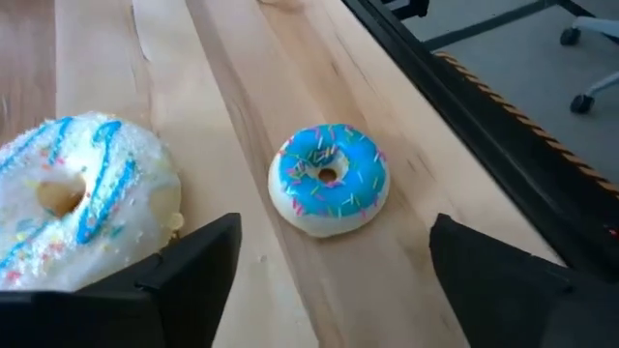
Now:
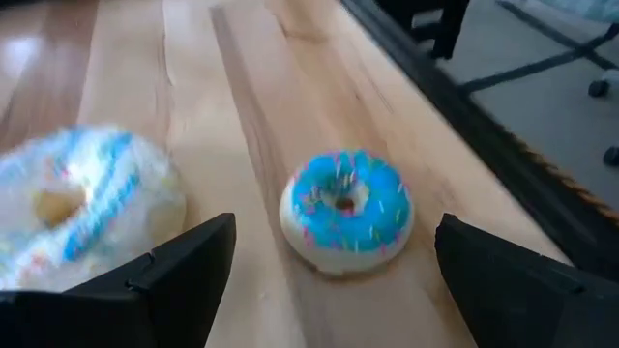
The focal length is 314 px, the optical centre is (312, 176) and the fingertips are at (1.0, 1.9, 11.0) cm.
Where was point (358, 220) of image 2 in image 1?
[340, 189]
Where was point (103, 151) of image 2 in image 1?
[96, 139]
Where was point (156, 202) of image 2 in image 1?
[154, 184]
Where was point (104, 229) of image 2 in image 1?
[111, 214]
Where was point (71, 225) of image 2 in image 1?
[77, 212]
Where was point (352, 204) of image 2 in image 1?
[334, 174]
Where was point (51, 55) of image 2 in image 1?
[15, 35]
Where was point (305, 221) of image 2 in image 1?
[292, 194]
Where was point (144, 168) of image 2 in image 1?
[139, 153]
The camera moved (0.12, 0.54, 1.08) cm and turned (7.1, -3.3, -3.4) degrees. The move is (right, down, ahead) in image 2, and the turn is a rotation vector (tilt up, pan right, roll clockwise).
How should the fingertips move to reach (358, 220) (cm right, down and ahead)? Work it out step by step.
Match in image 1: (340, 189)
Lens distortion: small
With the camera's turn undone = (340, 189) rotated by (-7.1, 3.3, 3.4) degrees = (357, 231)
Shift in y = 231 - 220 = 11 px
Pixels from centre = 231 - 176 = 55 px
Depth = (focal length * move down - pixels from centre * move ahead) / shift = (314 * 0.54 - 55 * 1.08) / 11 = (169.56 - 59.4) / 11 = 110.16 / 11 = 10.0 cm
Right of the camera = (x - centre x) * depth / focal length = (358 - 312) * 10.0 / 314 = 1.5 cm
Down from the camera = (y - centre y) * depth / focal length = (220 - 176) * 10.0 / 314 = 1.4 cm
From the fingertips = (right, down, depth) - fingertips = (1.5, 1.4, 10.0) - (1.0, 1.9, 11.0) = (0.5, -0.5, -1.0) cm
If I closed now, would that point be between the fingertips? yes
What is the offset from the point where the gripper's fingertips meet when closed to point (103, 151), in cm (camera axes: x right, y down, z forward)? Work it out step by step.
Match in image 1: (96, 139)
Lens distortion: small
With the camera's turn undone = (96, 139) rotated by (-7.1, 3.3, 3.4) degrees = (125, 167)
Shift in x = 125 - 103 = 22 px
Pixels from centre = 125 - 312 = -187 px
Depth = (focal length * move right - pixels from centre * move ahead) / shift = (314 * 0.12 - (-187) * 1.08) / 22 = (37.68 - (-201.96)) / 22 = 239.64 / 22 = 10.9 cm
Right of the camera = (x - centre x) * depth / focal length = (103 - 312) * 10.9 / 314 = -7.3 cm
Down from the camera = (y - centre y) * depth / focal length = (151 - 176) * 10.9 / 314 = -0.9 cm
From the fingertips = (right, down, depth) - fingertips = (-7.3, -0.9, 10.9) - (1.0, 1.9, 11.0) = (-8.3, -2.8, -0.1) cm
If I closed now, would that point be between the fingertips? no
